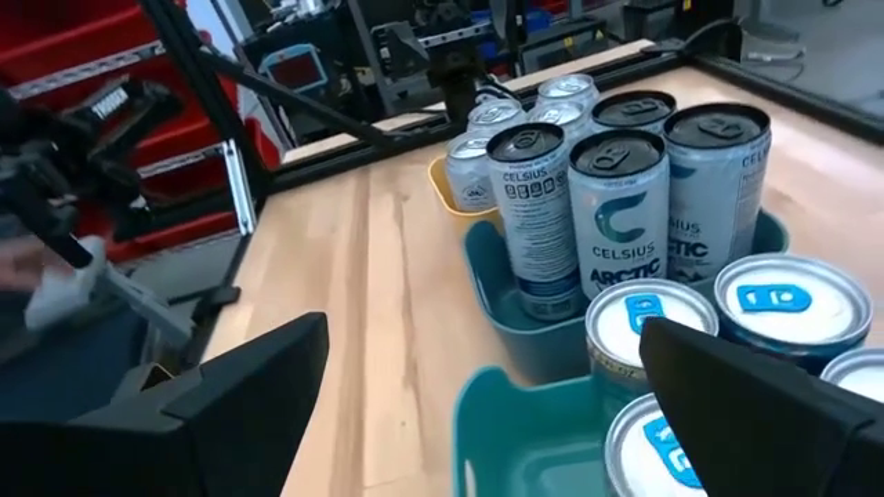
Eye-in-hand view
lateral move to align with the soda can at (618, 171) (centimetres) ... right 8.7
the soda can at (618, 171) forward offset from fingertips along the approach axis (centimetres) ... 15.4
